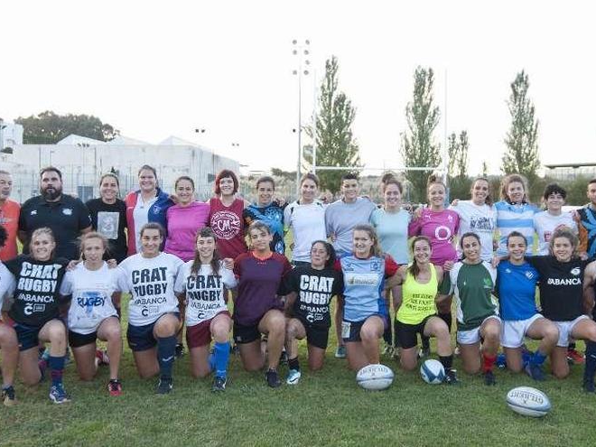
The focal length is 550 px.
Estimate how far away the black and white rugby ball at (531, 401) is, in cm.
357.0
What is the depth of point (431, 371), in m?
4.211
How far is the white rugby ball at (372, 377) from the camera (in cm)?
407.0
